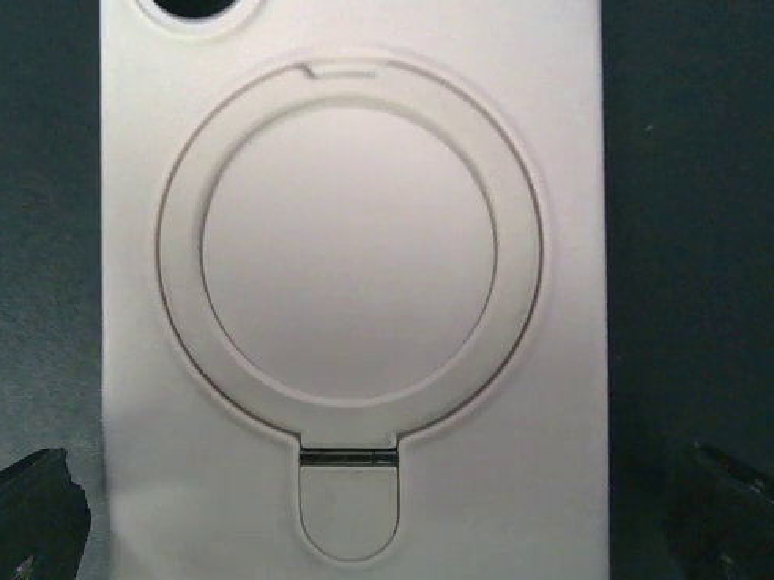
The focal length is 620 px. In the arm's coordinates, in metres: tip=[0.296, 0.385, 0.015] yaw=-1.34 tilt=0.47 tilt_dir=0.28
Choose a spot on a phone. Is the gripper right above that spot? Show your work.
Phone: at (357, 334)
Where the gripper would land: (374, 481)
Offset right in the picture ≈ -0.003 m
Offset up in the picture ≈ 0.023 m
Picture right, in the arm's axes = (cos(yaw), sin(yaw)) = (cos(-1.34), sin(-1.34)) = (0.229, -0.973)
Picture up, in the arm's axes = (-sin(yaw), cos(yaw)) = (0.973, 0.229)
Move = offset right × picture right + offset up × picture up = -0.003 × (0.229, -0.973) + 0.023 × (0.973, 0.229) = (0.022, 0.008) m
Goal = tip + move = (0.296, 0.385) + (0.022, 0.008) = (0.318, 0.393) m
Length of the move = √(0.022² + 0.008²) = 0.023 m
Lined up (within 0.02 m)? 0.023 ≥ 0.02, so no
